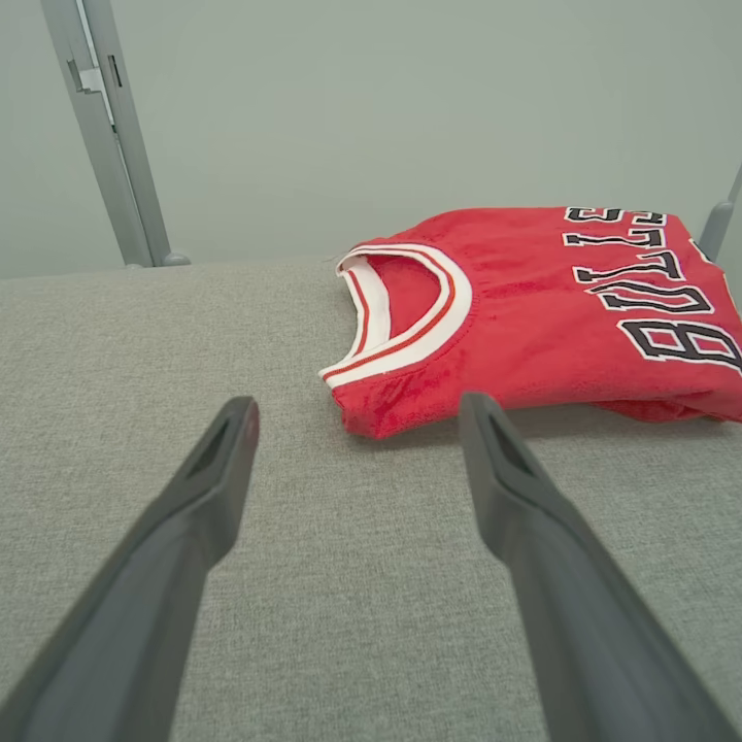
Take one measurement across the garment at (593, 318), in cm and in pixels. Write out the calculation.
Real size ≈ 19.9 cm
Edges: (357, 325), (737, 314)
Size in pixels = √((737 − 357)² + (325 − 314)²) = 380 px
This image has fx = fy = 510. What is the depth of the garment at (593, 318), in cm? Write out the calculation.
Depth = focal length × real size / size in pixels = 510 × 19.9 / 380 = 26.7 cm
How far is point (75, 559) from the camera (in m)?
0.205
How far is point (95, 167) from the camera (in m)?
0.657
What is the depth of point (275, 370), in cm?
29.4
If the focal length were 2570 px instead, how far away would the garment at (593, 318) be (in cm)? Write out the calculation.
Depth = focal length × real size / size in pixels = 2570 × 19.9 / 380 = 134.6 cm
